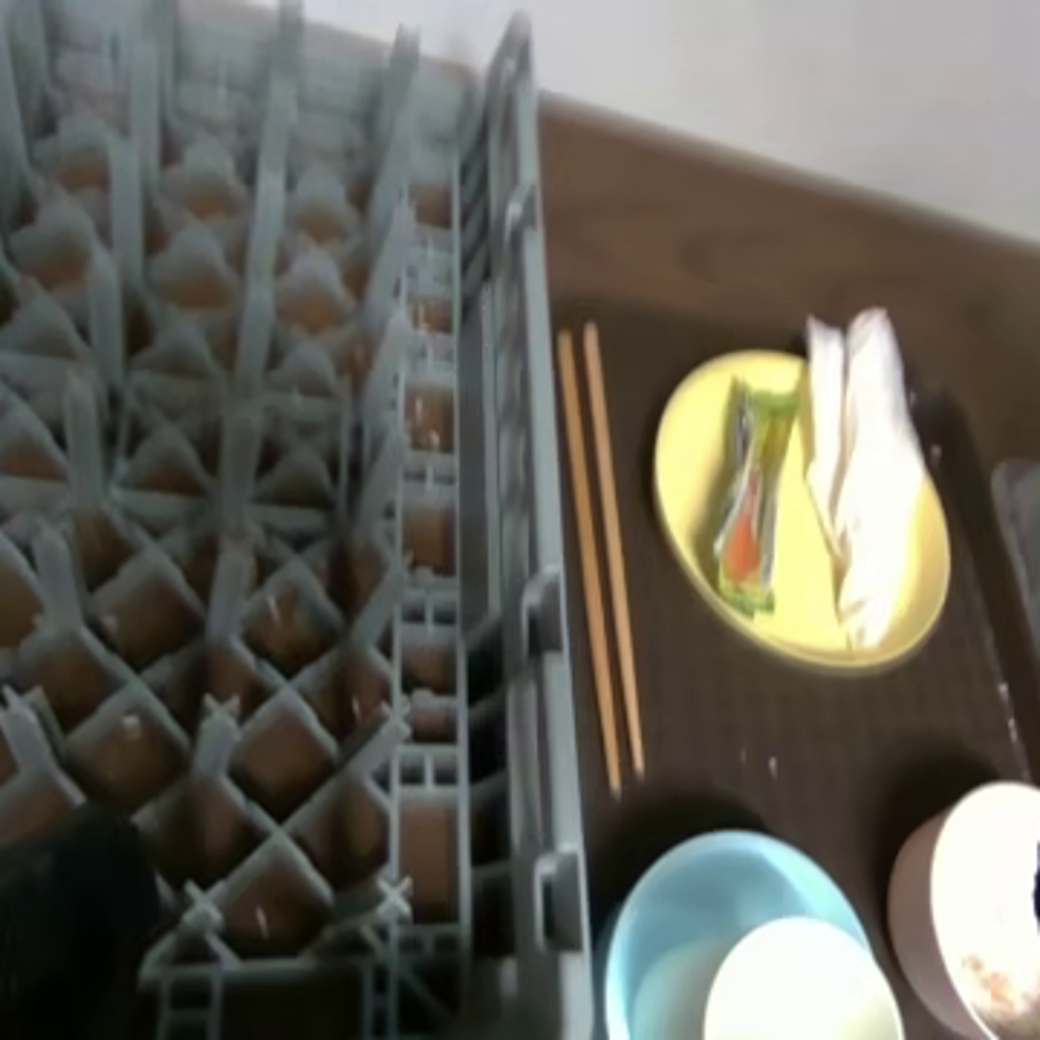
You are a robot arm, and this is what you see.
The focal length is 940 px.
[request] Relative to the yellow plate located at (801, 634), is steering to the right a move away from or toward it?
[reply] toward
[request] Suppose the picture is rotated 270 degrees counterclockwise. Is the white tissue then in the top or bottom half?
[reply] bottom
